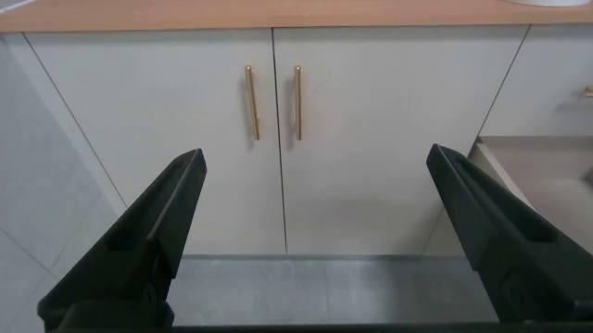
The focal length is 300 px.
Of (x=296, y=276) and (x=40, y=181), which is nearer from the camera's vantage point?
(x=40, y=181)

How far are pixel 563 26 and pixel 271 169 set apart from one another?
57.1cm

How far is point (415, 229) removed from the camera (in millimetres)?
806

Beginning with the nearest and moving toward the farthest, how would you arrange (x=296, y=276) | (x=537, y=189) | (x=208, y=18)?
(x=208, y=18) < (x=537, y=189) < (x=296, y=276)

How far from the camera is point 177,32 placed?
46.4cm

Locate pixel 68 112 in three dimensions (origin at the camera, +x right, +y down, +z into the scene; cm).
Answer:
(-44.3, -11.8, 56.2)

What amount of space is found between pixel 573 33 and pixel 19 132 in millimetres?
944

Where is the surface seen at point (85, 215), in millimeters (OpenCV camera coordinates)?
(-475, 96, 657)

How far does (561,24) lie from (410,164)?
1.100 feet

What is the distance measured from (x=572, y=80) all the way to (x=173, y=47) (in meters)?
0.706

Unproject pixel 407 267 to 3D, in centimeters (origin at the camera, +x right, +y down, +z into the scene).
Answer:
(36.4, 31.2, 96.0)

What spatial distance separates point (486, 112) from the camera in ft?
1.842

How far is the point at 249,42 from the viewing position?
1.553 ft

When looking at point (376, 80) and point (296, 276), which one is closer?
point (376, 80)

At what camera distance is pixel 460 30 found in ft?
1.504

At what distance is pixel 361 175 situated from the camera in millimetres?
671

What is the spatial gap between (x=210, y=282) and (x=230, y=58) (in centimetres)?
71.5

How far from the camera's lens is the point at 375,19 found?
0.445 metres

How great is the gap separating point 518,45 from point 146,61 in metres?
0.622

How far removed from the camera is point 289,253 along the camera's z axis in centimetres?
88.5

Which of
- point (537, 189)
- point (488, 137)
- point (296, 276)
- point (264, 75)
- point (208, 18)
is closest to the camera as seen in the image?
point (208, 18)

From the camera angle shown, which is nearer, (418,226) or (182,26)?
(182,26)

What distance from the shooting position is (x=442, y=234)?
803 mm
